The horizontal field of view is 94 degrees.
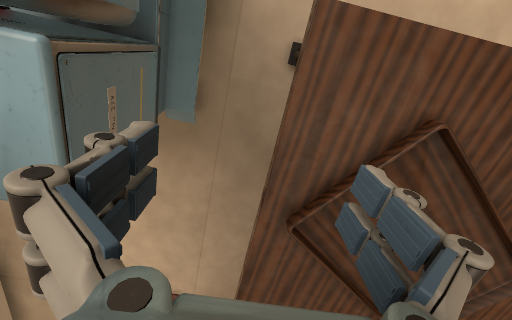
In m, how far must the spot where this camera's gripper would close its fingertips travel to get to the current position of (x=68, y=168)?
0.093

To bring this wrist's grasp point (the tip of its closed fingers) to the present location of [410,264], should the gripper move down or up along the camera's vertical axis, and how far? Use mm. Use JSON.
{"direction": "down", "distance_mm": 30}

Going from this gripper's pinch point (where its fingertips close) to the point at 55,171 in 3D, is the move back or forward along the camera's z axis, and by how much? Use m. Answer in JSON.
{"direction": "back", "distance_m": 0.074}

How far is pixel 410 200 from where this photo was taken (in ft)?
0.366

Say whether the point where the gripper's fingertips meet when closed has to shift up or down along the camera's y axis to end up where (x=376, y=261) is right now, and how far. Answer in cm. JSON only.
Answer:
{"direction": "down", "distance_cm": 3.7}

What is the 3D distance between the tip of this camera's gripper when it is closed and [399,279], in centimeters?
8.7

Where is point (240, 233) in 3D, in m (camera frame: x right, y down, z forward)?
(-0.073, 0.347, 1.120)

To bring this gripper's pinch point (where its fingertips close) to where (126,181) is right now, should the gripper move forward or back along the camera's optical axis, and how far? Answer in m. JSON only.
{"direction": "back", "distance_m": 0.043}

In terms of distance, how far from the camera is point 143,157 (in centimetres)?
12.0

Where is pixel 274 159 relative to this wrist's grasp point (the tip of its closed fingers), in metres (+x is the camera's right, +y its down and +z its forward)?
(0.039, -0.013, 0.358)

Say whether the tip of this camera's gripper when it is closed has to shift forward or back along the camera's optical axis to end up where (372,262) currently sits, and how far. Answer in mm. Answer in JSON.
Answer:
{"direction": "back", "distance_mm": 29}

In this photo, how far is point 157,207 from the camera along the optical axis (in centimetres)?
105.5

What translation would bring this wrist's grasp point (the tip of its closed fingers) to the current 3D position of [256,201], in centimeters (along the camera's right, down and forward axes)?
(0.2, 17.1, 89.9)

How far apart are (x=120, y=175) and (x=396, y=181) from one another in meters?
0.560

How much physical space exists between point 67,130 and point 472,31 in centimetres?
113.8

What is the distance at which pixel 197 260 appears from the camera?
1187 millimetres

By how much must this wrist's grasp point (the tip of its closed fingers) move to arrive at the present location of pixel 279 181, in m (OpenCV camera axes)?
(0.052, 0.036, 0.379)

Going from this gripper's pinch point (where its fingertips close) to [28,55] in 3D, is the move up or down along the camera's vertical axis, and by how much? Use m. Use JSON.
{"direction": "up", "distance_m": 0.121}

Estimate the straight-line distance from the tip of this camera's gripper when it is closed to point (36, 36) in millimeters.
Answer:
281

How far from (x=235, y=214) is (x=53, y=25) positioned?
86.3cm
